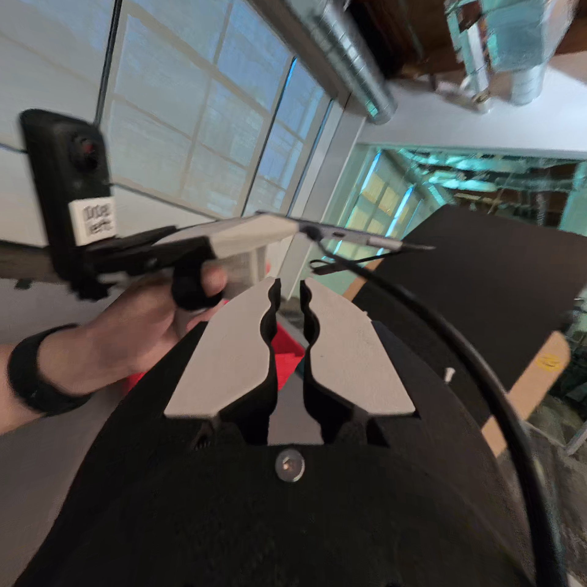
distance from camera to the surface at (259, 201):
10.9 feet.
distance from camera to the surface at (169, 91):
7.5 feet.
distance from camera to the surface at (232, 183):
9.9 feet.
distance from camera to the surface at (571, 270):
1.3 feet.
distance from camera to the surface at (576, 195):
10.6 feet.
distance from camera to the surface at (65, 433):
1.0 feet.
